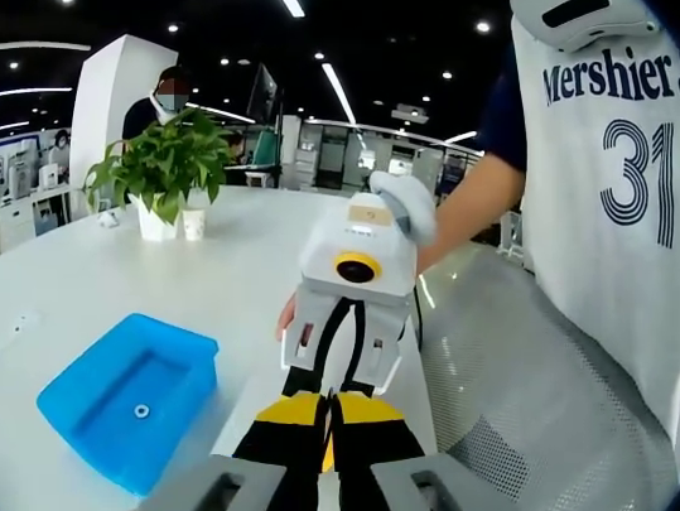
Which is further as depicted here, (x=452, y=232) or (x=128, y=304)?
(x=128, y=304)

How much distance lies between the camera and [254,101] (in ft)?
4.562

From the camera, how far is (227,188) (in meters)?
1.589

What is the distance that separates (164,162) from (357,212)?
0.497 meters

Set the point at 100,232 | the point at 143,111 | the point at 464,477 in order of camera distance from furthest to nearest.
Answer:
the point at 143,111
the point at 100,232
the point at 464,477

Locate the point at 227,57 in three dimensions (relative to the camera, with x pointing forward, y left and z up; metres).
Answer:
(2.966, 1.634, 3.081)

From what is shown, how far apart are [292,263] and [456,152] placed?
588.5cm

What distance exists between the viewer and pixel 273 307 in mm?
396

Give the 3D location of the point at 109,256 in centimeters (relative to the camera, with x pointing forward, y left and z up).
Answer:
(44.4, 53.0, 0.9)

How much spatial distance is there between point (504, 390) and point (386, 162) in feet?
18.206

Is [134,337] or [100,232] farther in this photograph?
[100,232]

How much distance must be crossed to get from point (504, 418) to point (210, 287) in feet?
1.524

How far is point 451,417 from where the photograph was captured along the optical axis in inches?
9.21

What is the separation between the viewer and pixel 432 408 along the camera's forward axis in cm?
25.0

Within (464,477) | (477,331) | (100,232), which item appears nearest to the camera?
(464,477)

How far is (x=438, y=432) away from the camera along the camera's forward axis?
0.714 ft

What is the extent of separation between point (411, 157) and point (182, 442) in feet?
19.068

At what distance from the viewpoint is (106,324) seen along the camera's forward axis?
0.841 ft

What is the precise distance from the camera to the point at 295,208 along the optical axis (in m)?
1.174

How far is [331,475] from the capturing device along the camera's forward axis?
0.161m

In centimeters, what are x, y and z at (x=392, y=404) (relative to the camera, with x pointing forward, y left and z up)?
(24.6, -5.8, -15.6)

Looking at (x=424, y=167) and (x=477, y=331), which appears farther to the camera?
(x=424, y=167)

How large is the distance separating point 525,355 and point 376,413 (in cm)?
22.7
